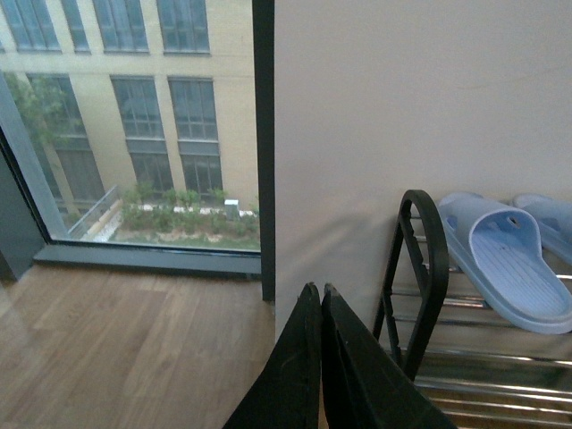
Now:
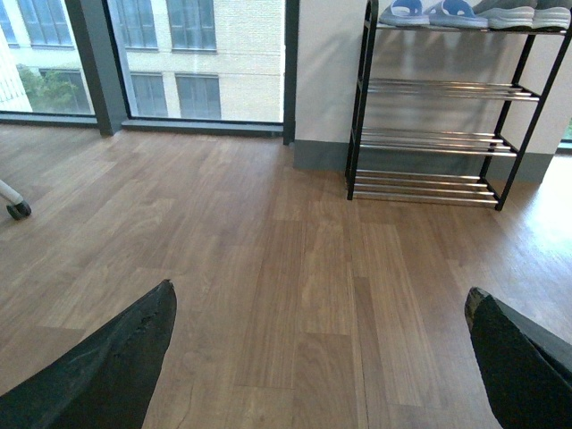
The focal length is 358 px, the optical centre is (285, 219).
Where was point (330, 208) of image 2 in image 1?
hidden
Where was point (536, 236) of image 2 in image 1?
hidden
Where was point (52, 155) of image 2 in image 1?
hidden
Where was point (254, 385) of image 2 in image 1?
hidden
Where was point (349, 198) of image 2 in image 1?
hidden
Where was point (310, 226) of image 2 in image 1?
hidden
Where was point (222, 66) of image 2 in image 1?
[215, 66]
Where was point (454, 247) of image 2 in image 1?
hidden
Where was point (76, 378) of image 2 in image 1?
on the gripper
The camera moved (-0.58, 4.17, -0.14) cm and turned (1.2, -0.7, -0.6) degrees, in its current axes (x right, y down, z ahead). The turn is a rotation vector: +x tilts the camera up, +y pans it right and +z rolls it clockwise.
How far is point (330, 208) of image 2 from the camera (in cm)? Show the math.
Same point in image 1: hidden, so can't triangulate
Depth ~ 115.7 cm
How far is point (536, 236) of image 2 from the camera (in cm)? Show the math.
Same point in image 1: hidden, so can't triangulate
Depth ~ 101.5 cm
